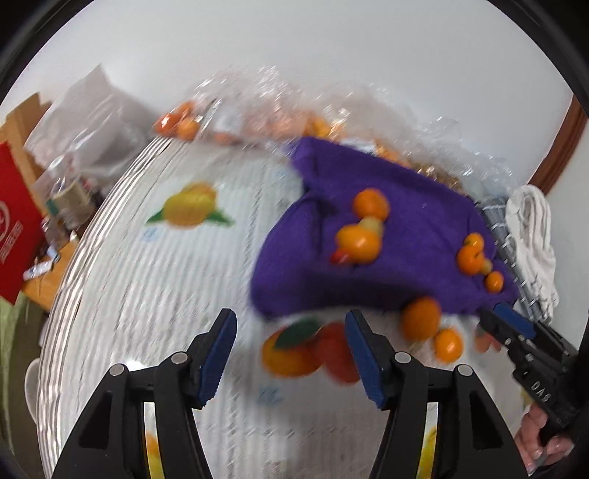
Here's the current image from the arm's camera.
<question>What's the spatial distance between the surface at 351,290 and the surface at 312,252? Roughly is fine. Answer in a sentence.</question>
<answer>The real-world distance between the surface at 351,290 and the surface at 312,252 is approximately 4 centimeters.</answer>
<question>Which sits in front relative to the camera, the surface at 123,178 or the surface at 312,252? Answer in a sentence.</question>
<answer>For the surface at 123,178 versus the surface at 312,252, closer to the camera is the surface at 312,252.</answer>
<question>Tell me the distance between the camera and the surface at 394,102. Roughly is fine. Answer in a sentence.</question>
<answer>From the lens, the surface at 394,102 is about 29 centimeters away.</answer>
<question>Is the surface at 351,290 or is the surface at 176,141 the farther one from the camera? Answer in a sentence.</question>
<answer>Out of the surface at 351,290 and the surface at 176,141, the one further from the camera is the surface at 176,141.</answer>
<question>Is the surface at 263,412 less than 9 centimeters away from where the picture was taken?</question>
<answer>No.</answer>
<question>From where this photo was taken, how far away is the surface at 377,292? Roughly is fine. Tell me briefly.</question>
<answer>The surface at 377,292 sits 17 centimeters from the camera.</answer>
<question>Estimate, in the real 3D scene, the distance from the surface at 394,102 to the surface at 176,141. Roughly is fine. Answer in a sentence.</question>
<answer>The segment joining the surface at 394,102 and the surface at 176,141 has a length of 35 centimeters.</answer>
